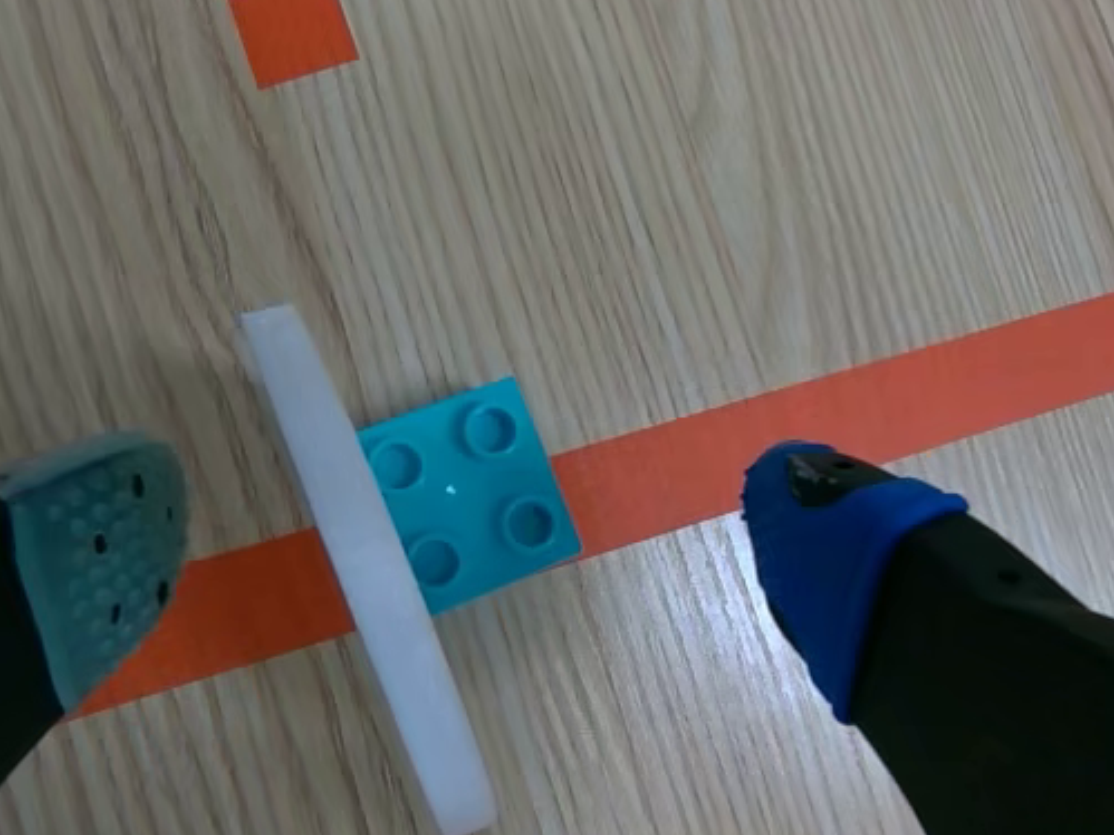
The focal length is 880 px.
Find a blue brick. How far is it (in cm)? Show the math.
Pixel: (461, 465)
Opposite edges: (435, 404), (508, 582)
Size in the image = sqrt((508 - 435)**2 + (582 - 404)**2) = 192 px
Real size ~ 3.3 cm
Distance from the camera = focal length * real size / size in the image = 880 * 3.3 / 192 = 15.1 cm
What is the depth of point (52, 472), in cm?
9.8
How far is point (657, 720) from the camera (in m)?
0.164
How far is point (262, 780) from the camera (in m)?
0.153
